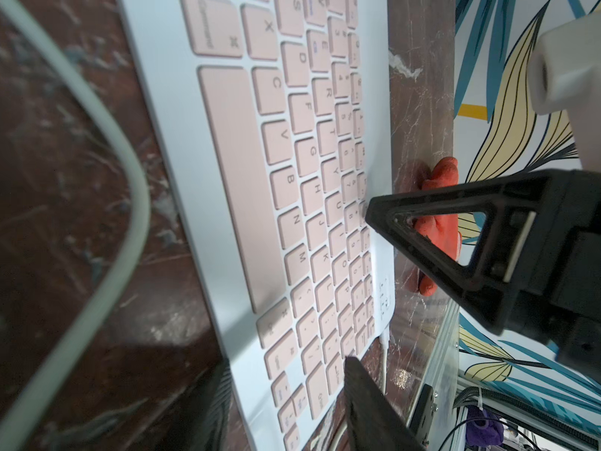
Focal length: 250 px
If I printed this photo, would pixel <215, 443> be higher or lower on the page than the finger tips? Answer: Lower.
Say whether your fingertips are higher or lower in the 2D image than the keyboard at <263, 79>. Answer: Lower.
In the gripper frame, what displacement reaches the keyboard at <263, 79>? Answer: Left by 0.9 cm; up by 9.1 cm; forward by 4.4 cm.
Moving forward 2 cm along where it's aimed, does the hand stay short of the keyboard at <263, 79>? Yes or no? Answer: Yes.
